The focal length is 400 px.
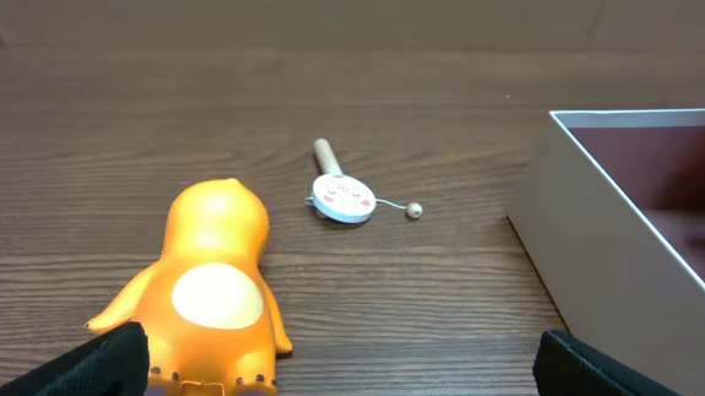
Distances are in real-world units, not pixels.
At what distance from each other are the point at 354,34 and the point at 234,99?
20.7 centimetres

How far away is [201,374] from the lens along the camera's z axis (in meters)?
0.157

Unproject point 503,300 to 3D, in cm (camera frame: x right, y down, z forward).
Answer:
(9.6, 6.6, 25.5)

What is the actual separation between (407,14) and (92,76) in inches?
15.84

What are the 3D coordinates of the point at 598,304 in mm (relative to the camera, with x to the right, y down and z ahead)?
(131, 57, 212)

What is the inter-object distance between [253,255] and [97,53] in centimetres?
46.6

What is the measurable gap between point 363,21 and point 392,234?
35.5cm

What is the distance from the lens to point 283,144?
1.235 feet

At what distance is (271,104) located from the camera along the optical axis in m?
0.431

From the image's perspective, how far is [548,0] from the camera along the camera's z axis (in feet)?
1.733

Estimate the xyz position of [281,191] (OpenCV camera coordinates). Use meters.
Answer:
(-0.059, -0.005, 0.327)

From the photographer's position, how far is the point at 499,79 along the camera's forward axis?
0.493 m

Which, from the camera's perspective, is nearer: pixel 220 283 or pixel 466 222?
pixel 220 283

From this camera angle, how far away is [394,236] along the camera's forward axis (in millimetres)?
294

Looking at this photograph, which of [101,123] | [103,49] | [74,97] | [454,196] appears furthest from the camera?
[103,49]

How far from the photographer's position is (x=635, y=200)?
31.0 cm

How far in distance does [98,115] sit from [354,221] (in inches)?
12.00

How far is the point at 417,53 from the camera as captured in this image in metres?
0.543

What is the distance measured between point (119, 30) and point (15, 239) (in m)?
0.358

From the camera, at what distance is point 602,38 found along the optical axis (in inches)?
22.25

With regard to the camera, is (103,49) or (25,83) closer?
(25,83)

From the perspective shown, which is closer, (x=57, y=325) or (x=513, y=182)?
(x=57, y=325)

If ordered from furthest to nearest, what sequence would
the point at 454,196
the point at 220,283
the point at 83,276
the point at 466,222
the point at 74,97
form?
the point at 74,97
the point at 454,196
the point at 466,222
the point at 83,276
the point at 220,283
